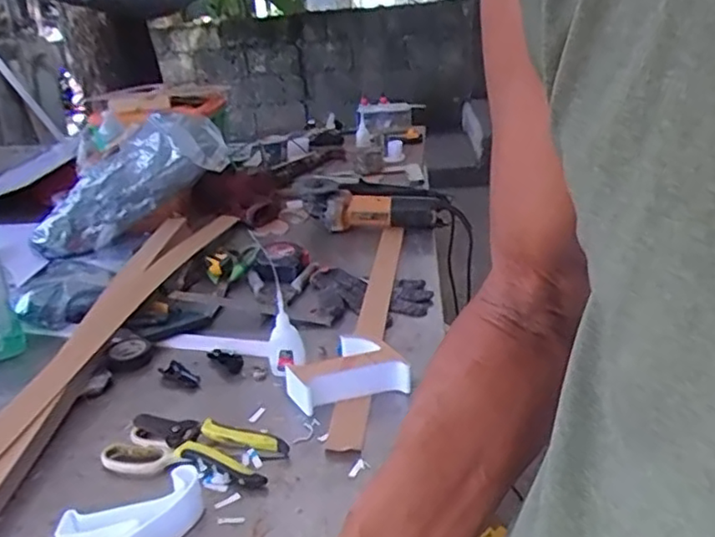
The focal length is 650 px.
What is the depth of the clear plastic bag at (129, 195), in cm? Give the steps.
Edges: (30, 244), (214, 125)
True size ≈ 41.1 cm
Size in pixels = √((214 - 30)² + (244 - 125)²) = 219 px
Distance from the camera = focal length · true size / size in pixels = 650 · 41.1 / 219 = 122.0 cm
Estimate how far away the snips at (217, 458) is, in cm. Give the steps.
Edges: (133, 418), (267, 481)
True size ≈ 15.4 cm
Size in pixels = √((267 - 133)² + (481 - 418)²) = 148 px
Distance from the camera = focal length · true size / size in pixels = 650 · 15.4 / 148 = 67.6 cm
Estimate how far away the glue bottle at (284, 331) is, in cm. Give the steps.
Edges: (274, 264), (274, 375)
True size ≈ 13.6 cm
Size in pixels = 375 - 264 = 111 px
Distance from the camera = focal length · true size / size in pixels = 650 · 13.6 / 111 = 79.6 cm
